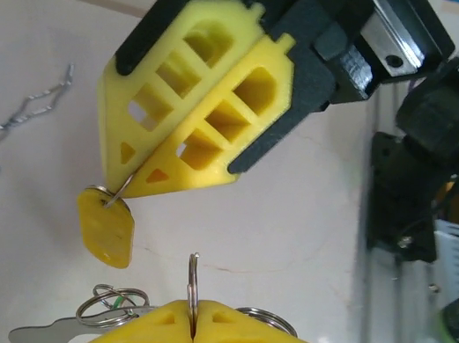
**Question:** In the real world, how wide is the yellow key near column 105, row 215? Tell me briefly.
**Answer:** The yellow key near column 105, row 215: about 1.9 cm.

**Question:** How far does the camera sit from the yellow key near column 105, row 215? Tell me briefly.
**Answer:** About 11.3 cm from the camera.

